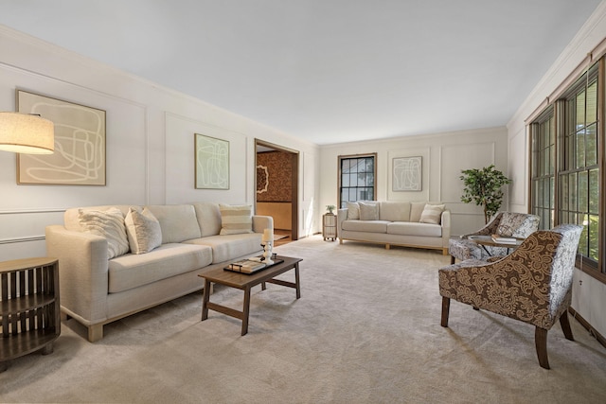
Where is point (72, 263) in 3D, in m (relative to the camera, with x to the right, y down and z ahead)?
(-1.73, 0.46, 2.09)

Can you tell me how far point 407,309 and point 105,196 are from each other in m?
3.29

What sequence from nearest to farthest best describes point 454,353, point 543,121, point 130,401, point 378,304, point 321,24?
point 130,401, point 454,353, point 321,24, point 378,304, point 543,121

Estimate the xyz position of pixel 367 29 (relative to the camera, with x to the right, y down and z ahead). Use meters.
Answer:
(0.53, -1.41, 2.27)

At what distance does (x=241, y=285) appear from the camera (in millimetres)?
2084

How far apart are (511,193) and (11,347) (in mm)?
6740

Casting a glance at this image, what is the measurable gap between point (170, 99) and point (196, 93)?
338 mm

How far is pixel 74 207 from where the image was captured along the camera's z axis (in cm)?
273

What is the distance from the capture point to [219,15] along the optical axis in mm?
2088

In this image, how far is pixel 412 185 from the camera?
6.41 meters

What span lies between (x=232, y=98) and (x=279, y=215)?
417 centimetres

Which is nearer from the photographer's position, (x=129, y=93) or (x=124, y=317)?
(x=124, y=317)

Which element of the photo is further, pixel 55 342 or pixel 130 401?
pixel 55 342

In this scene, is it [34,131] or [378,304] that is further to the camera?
[378,304]

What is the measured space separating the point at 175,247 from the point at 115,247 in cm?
56

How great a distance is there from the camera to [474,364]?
5.71 ft

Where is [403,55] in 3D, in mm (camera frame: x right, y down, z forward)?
(974, -1417, 2684)

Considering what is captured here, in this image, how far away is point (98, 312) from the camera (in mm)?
1988

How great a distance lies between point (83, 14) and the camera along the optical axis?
6.84ft

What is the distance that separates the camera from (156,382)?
1.56 m

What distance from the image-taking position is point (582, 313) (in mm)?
2316

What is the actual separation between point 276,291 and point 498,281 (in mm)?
2024

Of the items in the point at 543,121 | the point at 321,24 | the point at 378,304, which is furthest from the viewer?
the point at 543,121
